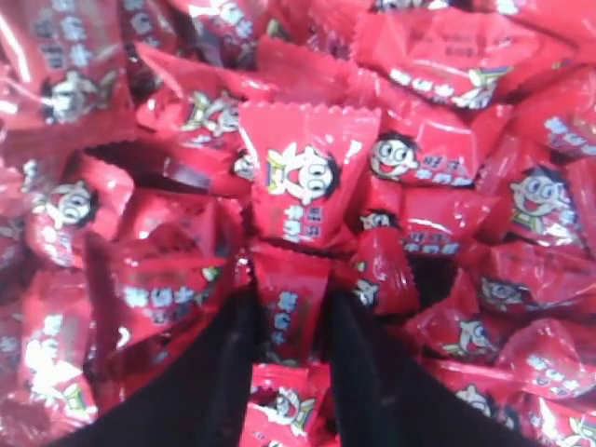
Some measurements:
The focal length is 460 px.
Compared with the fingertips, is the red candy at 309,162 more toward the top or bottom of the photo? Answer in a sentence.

The red candy at 309,162 is nearer the top of the photo than the fingertips.

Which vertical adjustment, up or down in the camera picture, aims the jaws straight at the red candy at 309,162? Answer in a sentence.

Judging by the wrist camera, the tool tip reaches alignment with the red candy at 309,162 by moving up.

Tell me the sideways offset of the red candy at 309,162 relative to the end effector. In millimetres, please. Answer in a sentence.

The side offset from the fingertips to the red candy at 309,162 works out to 3 millimetres to the right.

